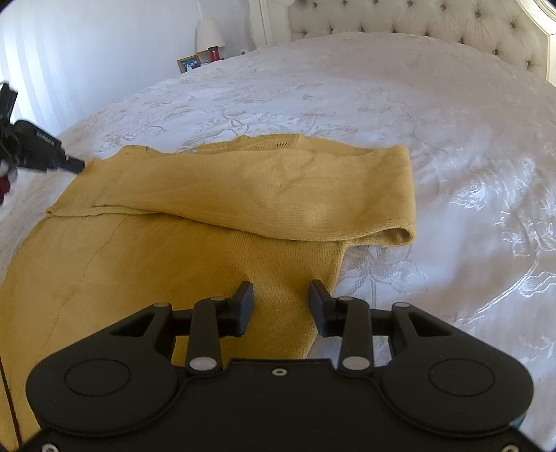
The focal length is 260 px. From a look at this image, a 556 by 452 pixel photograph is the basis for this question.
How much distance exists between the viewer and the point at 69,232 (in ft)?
0.731

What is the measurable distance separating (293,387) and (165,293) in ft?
0.417

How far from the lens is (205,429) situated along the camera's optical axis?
0.120 feet

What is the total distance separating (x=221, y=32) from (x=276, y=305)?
6.136 ft

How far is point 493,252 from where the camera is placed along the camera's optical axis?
136mm

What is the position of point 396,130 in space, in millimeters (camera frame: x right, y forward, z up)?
(149, 292, 128)

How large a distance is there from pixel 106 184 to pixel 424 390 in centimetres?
37.3

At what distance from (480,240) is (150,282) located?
0.770ft

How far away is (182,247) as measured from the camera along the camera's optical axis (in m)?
0.181

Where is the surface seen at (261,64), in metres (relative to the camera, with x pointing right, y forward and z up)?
(-0.071, 0.806, 0.605)

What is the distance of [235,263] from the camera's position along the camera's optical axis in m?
0.164

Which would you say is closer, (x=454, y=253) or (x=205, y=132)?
(x=454, y=253)

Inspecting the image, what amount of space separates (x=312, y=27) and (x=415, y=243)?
134.4 centimetres

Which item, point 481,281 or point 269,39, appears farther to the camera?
point 269,39

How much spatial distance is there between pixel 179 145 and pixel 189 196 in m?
0.162

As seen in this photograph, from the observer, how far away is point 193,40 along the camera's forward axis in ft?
4.633

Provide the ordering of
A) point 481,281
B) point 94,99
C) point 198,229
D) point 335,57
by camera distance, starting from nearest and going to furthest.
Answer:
point 481,281
point 198,229
point 335,57
point 94,99

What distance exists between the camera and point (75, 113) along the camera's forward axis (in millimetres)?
1032

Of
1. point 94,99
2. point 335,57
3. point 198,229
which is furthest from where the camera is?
point 94,99

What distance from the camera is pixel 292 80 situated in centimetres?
55.4

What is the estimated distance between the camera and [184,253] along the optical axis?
0.176 m

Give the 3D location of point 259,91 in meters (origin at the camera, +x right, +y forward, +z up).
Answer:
(-0.047, 0.507, 0.302)

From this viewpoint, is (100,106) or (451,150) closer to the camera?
(451,150)
